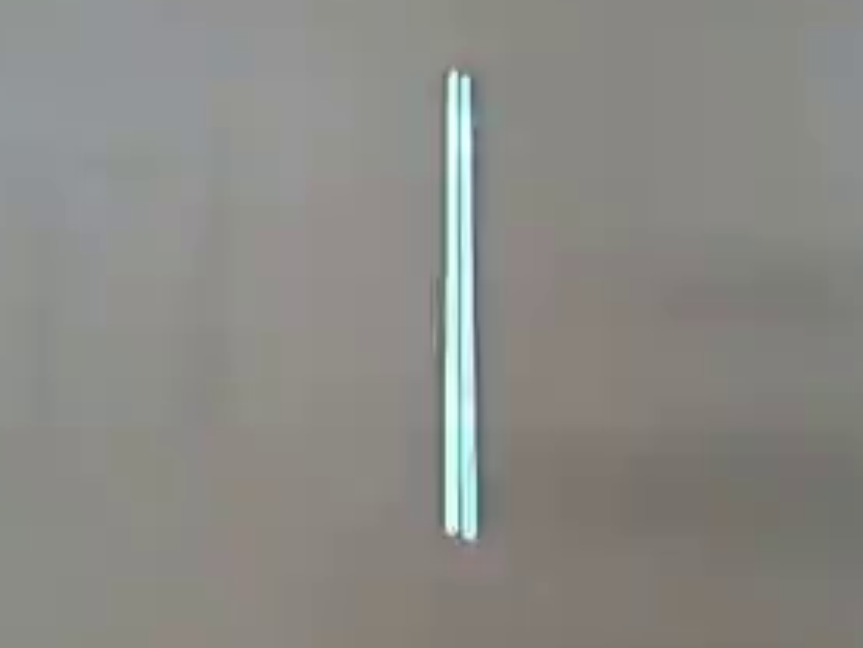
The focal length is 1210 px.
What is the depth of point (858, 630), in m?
0.620
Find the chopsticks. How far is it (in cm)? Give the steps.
Location: (456, 300)
Edge pixels: (454, 70), (462, 540)
Size in pixels = √((462 - 454)² + (540 - 70)²) = 470 px
True size ≈ 23.2 cm
Distance = focal length × true size / size in pixels = 1210 × 23.2 / 470 = 59.7 cm
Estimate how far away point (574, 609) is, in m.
0.622
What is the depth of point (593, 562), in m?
0.617
